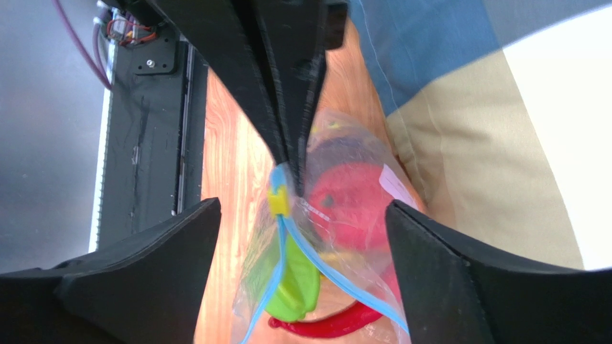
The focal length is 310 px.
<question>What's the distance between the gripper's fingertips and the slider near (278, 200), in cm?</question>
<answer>About 1.6 cm.</answer>
